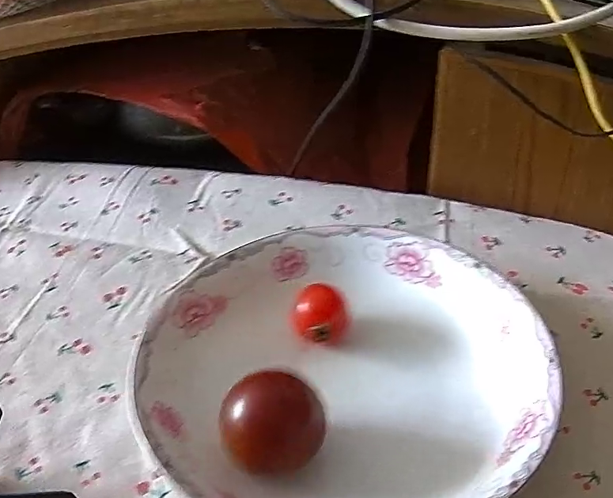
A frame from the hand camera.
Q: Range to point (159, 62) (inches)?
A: 18.9 inches
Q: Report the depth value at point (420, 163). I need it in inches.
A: 20.5 inches
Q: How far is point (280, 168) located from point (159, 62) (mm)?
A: 147 millimetres
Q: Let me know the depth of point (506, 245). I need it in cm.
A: 34.0 centimetres
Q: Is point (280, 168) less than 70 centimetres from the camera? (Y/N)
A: Y
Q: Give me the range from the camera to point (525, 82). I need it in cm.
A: 32.2 centimetres
